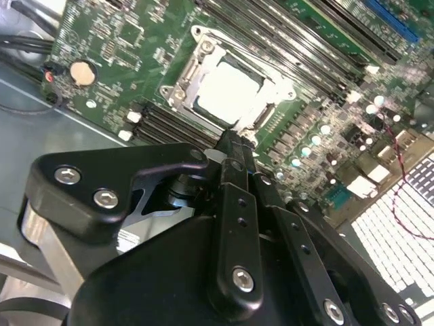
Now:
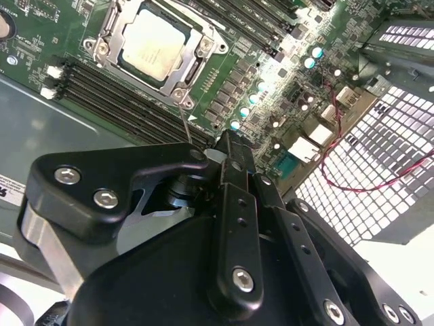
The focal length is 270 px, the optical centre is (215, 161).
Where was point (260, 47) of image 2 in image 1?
[325, 94]
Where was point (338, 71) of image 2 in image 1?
[398, 117]
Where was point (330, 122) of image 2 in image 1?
[385, 161]
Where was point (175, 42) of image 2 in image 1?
[248, 90]
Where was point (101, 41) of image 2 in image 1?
[178, 88]
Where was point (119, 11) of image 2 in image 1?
[199, 63]
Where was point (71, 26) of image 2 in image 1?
[150, 74]
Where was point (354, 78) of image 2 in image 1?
[411, 122]
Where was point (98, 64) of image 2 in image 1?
[173, 108]
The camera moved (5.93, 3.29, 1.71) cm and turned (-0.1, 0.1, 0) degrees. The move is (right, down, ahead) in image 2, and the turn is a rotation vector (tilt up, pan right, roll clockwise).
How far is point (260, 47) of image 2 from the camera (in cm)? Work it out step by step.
Match in image 1: (325, 94)
Lens distortion: small
Corrected for the turn = (325, 94) rotated by (0.1, -0.1, 0) degrees = (324, 94)
Disparity in x = 324 - 260 = 64 px
Pixels from centre = 324 - 215 = 109 px
Depth = (focal length * move right - pixels from centre * move ahead) / disparity = (270 * 5.93 - 109 * 1.71) / 64 = (1601.1 - 186.39) / 64 = 1414.71 / 64 = 22.1 cm
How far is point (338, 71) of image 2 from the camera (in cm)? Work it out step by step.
Match in image 1: (398, 117)
Lens distortion: small
Corrected for the turn = (398, 117) rotated by (0.1, -0.1, 0) degrees = (397, 117)
Disparity in x = 397 - 338 = 59 px
Pixels from centre = 397 - 215 = 182 px
Depth = (focal length * move right - pixels from centre * move ahead) / disparity = (270 * 5.93 - 182 * 1.71) / 59 = (1601.1 - 311.22) / 59 = 1289.88 / 59 = 21.9 cm
